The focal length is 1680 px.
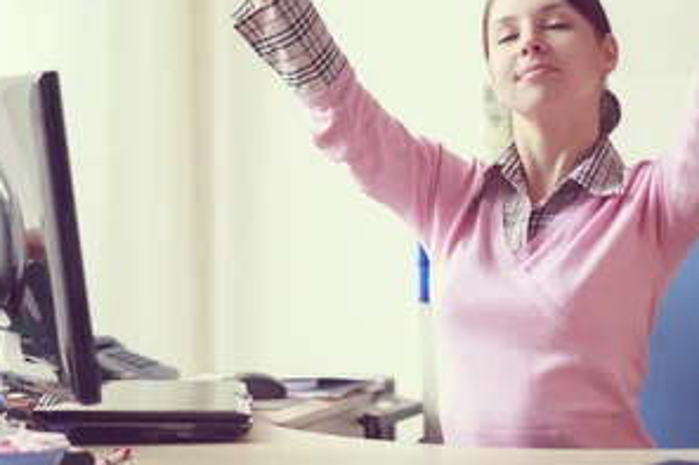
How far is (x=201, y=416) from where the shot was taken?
186 centimetres

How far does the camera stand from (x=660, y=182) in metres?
1.96

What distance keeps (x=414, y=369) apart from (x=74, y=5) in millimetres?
1046

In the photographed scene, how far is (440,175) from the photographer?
6.85 feet

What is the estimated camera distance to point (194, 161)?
12.3 ft

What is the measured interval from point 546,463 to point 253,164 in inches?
85.7

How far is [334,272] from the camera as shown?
3.67 metres

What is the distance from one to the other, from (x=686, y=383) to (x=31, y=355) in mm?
925

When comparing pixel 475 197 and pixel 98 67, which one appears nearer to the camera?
pixel 475 197

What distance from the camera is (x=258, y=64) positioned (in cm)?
369

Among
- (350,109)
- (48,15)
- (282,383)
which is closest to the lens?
(350,109)

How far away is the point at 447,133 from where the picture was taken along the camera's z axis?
11.6 feet

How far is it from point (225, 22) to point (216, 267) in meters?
0.55

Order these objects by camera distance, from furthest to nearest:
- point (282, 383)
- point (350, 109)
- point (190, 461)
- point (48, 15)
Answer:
point (48, 15)
point (282, 383)
point (350, 109)
point (190, 461)

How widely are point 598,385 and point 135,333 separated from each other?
1713 mm

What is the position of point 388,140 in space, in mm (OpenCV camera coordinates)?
(48, -113, 2057)

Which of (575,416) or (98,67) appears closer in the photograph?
(575,416)

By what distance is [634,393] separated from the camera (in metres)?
1.99

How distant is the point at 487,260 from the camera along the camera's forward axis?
1988 millimetres

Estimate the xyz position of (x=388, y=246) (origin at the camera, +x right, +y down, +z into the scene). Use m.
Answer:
(0.08, 0.03, 3.61)

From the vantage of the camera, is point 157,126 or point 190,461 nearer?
point 190,461

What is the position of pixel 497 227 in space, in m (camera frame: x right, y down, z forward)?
(0.18, -0.01, 2.02)

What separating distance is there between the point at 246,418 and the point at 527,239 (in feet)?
1.32
